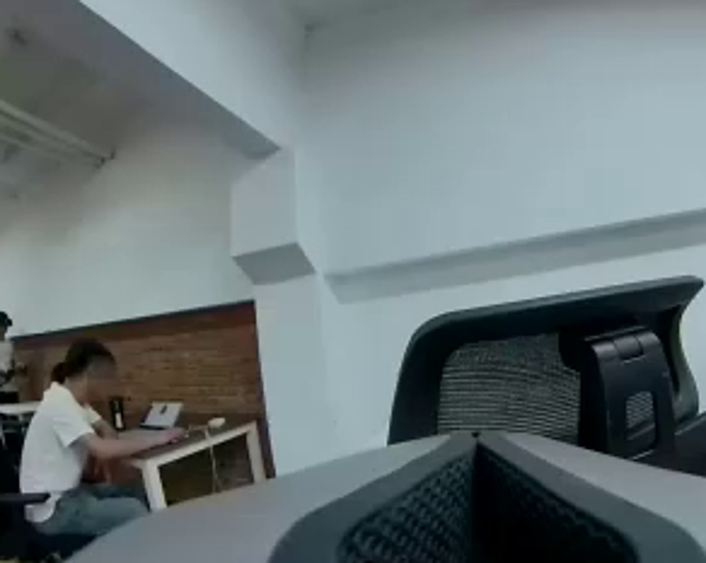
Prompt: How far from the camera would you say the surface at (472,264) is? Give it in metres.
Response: 1.733 metres

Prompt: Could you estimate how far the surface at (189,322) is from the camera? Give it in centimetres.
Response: 252.6 centimetres

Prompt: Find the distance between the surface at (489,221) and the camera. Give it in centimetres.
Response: 157.2 centimetres

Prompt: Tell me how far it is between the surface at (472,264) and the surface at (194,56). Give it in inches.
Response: 60.8 inches

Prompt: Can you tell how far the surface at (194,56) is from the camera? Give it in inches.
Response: 53.2 inches

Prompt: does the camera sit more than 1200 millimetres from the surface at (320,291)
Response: yes

